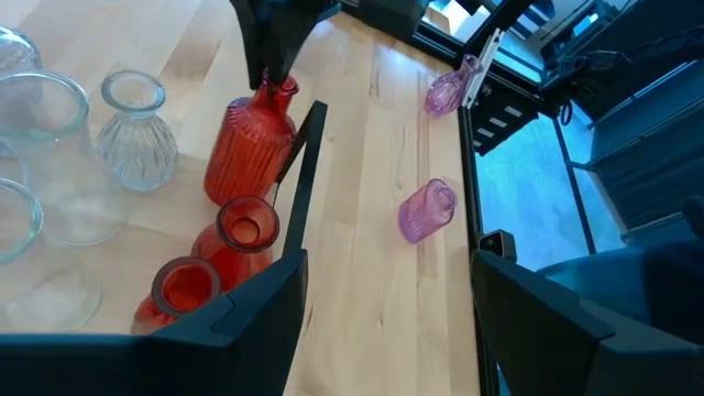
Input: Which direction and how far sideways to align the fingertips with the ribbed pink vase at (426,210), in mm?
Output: right by 78 millimetres
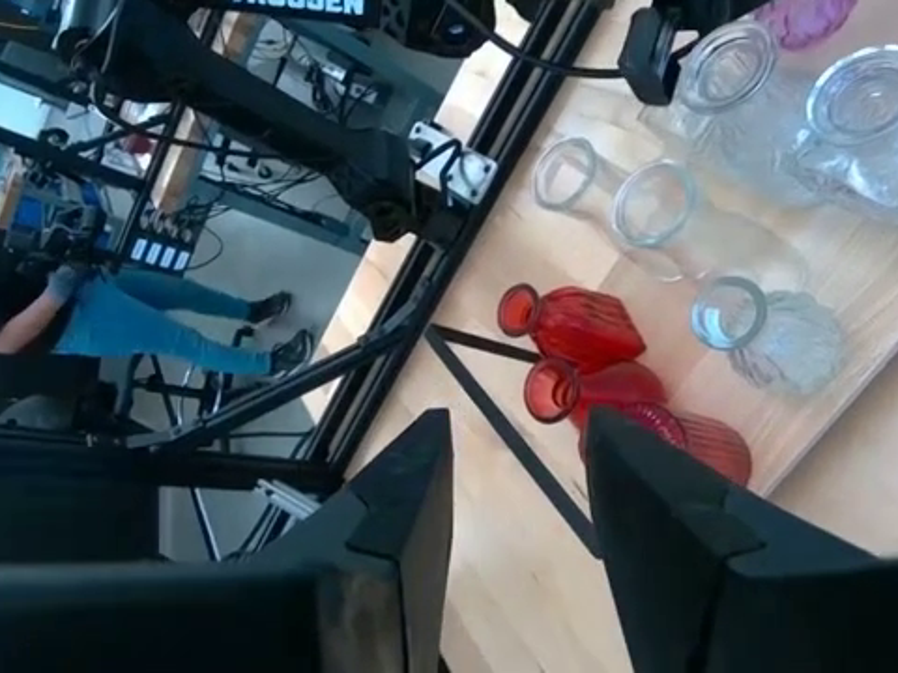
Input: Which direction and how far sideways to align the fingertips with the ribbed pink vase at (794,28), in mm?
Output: right by 218 millimetres
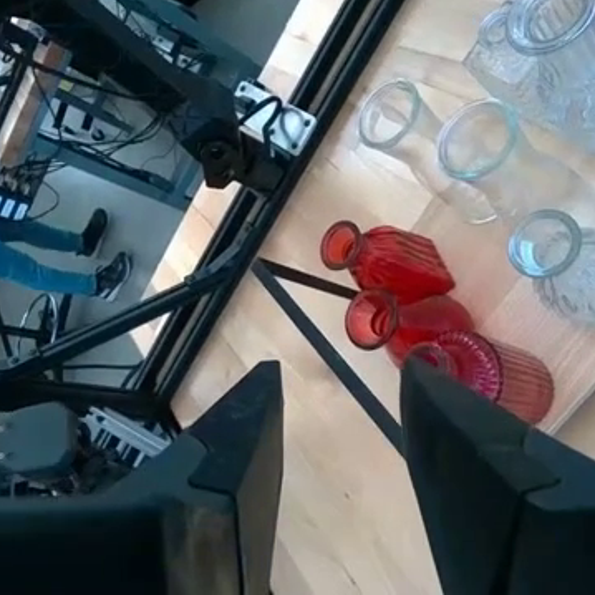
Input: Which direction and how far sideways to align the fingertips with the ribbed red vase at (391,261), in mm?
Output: right by 66 millimetres
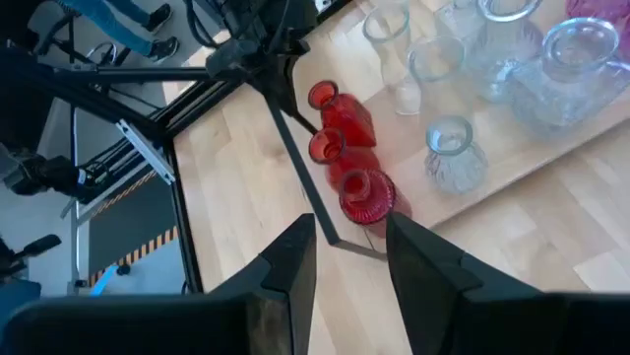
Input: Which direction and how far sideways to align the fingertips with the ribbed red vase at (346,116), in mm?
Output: right by 25 millimetres
